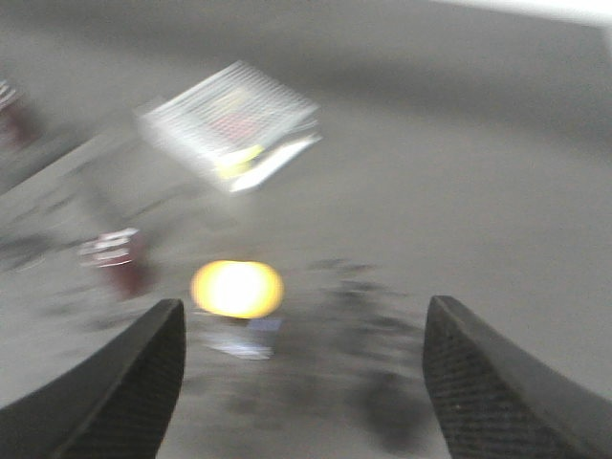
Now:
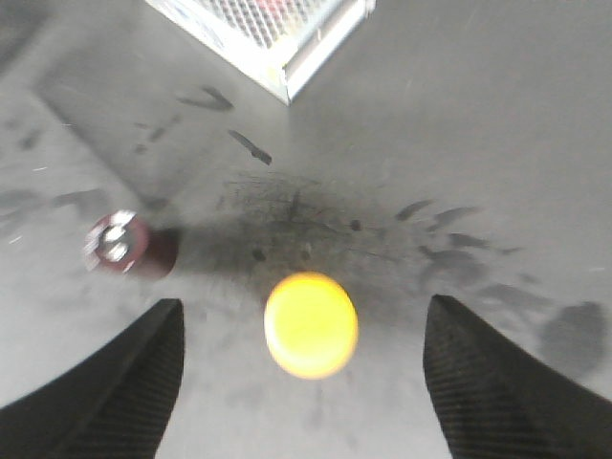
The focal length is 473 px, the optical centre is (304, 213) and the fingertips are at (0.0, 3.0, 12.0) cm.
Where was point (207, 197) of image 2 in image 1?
[173, 249]
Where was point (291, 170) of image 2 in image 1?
[241, 236]
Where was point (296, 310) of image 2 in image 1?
[234, 283]
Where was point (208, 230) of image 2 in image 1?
[170, 270]
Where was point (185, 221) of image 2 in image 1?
[153, 263]
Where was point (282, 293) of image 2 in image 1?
[224, 272]
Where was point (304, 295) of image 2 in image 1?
[242, 274]
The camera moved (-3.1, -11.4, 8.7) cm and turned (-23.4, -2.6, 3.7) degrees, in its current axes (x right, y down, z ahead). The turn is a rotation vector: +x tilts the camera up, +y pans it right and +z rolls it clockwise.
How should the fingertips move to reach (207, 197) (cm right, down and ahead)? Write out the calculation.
Match in image 1: (173, 249)
Lens distortion: small
With the camera's turn undone = (173, 249) rotated by (23.4, 2.6, -3.7) degrees = (186, 59)
Shift in y = 59 - 197 = -138 px
Pixels from centre = 59 - 213 = -154 px
Depth = (focal length × move down - pixels from centre × move ahead) / shift = (473 × (-11.4) - (-154) × 8.7) / (-138) = (-5392.2 - (-1339.8)) / (-138) = -4052.4 / (-138) = 29.4 cm
Right of the camera = (x - centre x) × depth / focal length = (207 - 304) × 29.4 / 473 = -6.0 cm
Down from the camera = (y - centre y) × depth / focal length = (197 - 213) × 29.4 / 473 = -1.0 cm
Offset = (right, down, depth) - fingertips = (-6.0, -1.0, 29.4) - (0.0, 3.0, 12.0) = (-6.0, -4.0, 17.4) cm
If I closed now, would that point be between the fingertips? no
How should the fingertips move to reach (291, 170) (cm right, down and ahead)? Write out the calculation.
Match in image 1: (241, 236)
Lens distortion: small
With the camera's turn undone = (241, 236) rotated by (23.4, 2.6, -3.7) degrees = (255, 39)
Shift in y = 39 - 170 = -131 px
Pixels from centre = 39 - 213 = -174 px
Depth = (focal length × move down - pixels from centre × move ahead) / shift = (473 × (-11.4) - (-174) × 8.7) / (-131) = (-5392.2 - (-1513.8)) / (-131) = -3878.4 / (-131) = 29.6 cm
Right of the camera = (x - centre x) × depth / focal length = (291 - 304) × 29.6 / 473 = -0.8 cm
Down from the camera = (y - centre y) × depth / focal length = (170 - 213) × 29.6 / 473 = -2.7 cm
Offset = (right, down, depth) - fingertips = (-0.8, -2.7, 29.6) - (0.0, 3.0, 12.0) = (-0.8, -5.7, 17.6) cm
If I closed now, would that point be between the fingertips? no
